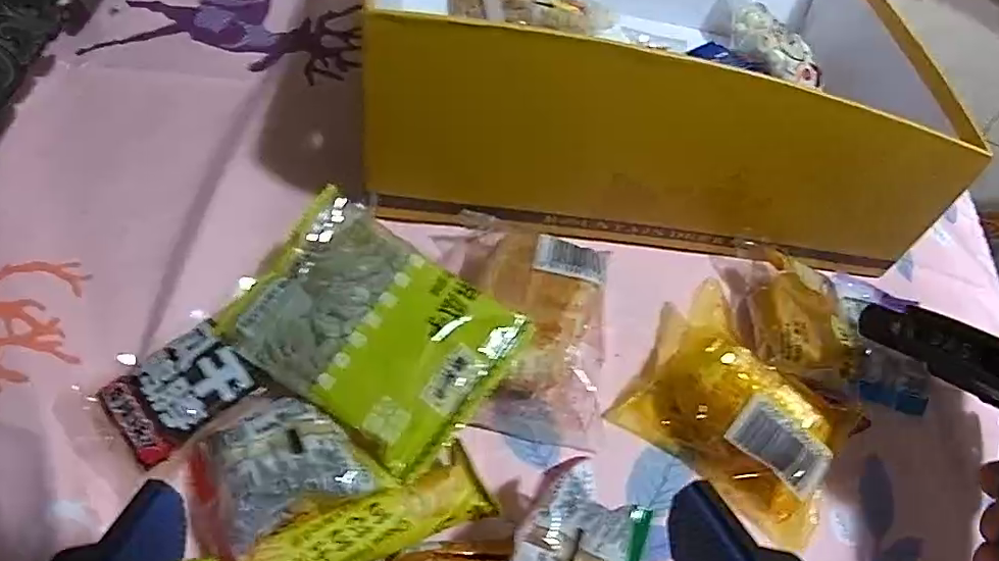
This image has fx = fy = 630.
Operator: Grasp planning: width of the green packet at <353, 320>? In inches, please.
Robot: 2.8
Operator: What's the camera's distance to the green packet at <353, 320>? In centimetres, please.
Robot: 23.7
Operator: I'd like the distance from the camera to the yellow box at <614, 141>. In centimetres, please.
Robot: 25.3
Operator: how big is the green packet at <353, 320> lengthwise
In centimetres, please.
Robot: 10.1
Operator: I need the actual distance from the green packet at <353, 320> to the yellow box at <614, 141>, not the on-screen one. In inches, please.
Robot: 5.2
